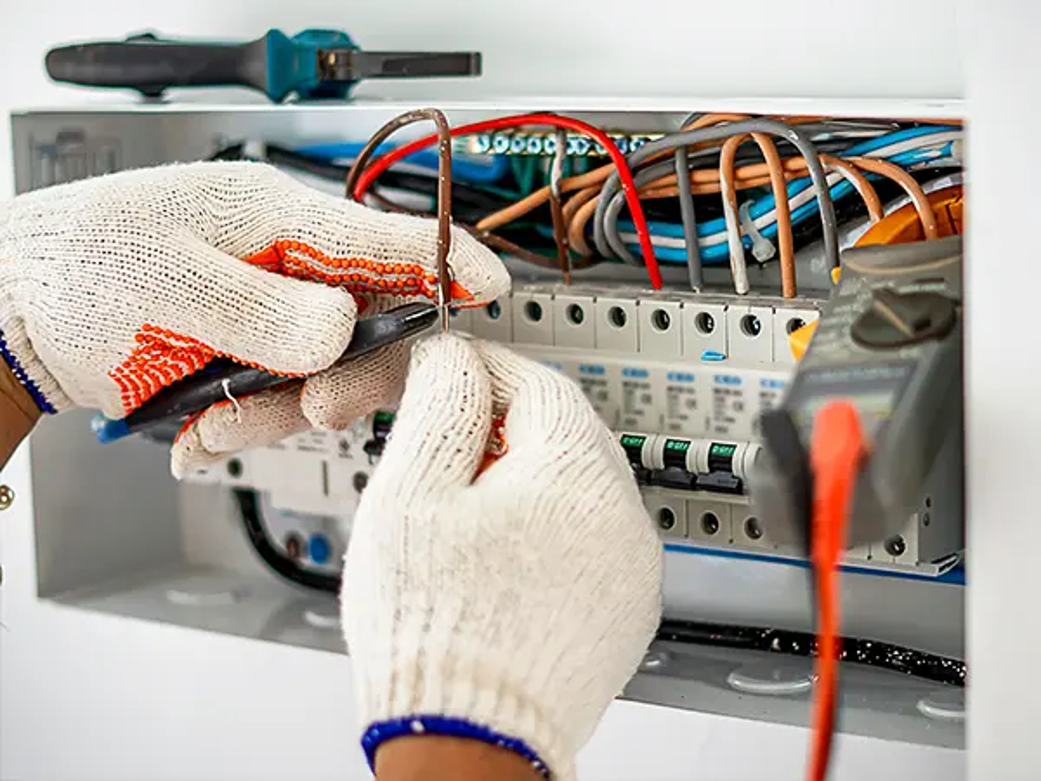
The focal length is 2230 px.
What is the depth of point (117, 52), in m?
0.937
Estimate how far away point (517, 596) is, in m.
0.694
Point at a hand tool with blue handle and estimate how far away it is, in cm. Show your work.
Location: (247, 65)
Endpoints: (49, 65), (479, 65)
Span in the image = 479 - 49 = 430 px
Actual span: about 18.0 cm
Depth = focal length * actual span / span in the image = 2230 * 18.0 / 430 = 93.3 cm
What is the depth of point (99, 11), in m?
1.032
